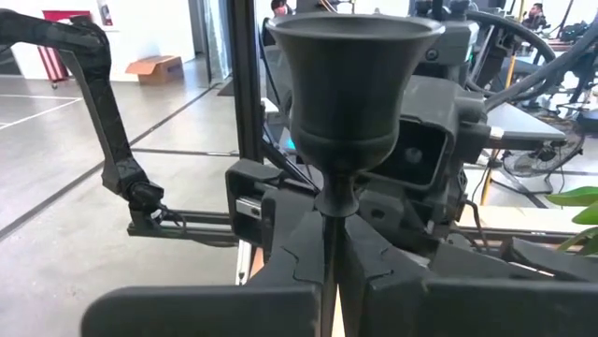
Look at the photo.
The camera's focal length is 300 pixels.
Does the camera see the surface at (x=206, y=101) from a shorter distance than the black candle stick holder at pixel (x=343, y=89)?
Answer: No
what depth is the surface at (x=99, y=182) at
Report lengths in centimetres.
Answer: About 242 cm
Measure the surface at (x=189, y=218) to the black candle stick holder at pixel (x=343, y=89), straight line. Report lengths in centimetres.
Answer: About 67 cm
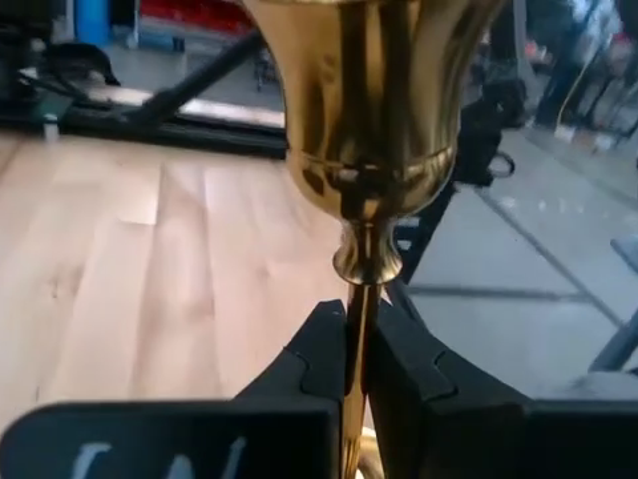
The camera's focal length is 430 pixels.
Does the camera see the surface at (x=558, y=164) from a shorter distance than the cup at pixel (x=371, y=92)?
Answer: No
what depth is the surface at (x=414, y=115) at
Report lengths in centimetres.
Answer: About 7 cm
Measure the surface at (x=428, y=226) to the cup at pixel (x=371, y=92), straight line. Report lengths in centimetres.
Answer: About 61 cm
